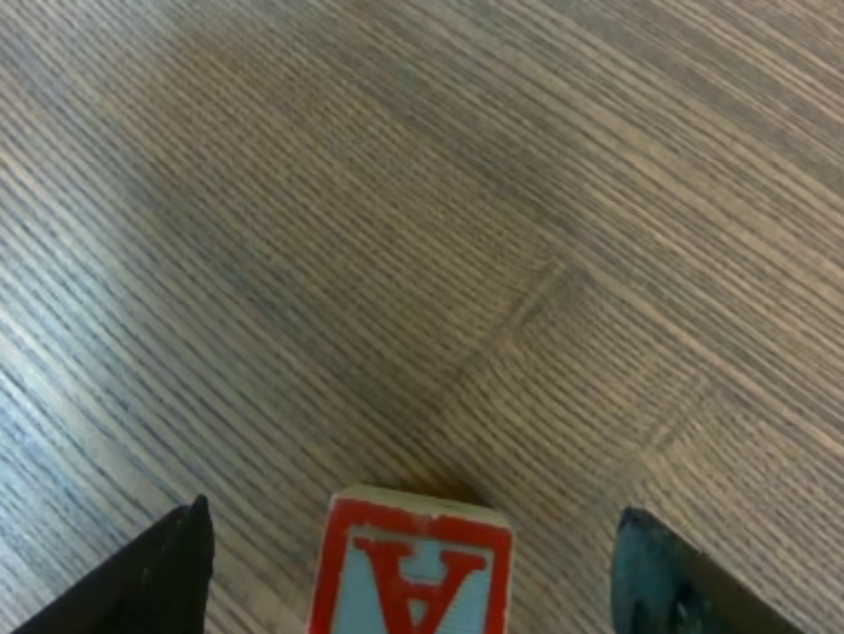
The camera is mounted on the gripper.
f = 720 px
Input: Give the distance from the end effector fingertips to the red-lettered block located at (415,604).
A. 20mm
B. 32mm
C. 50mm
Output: A. 20mm
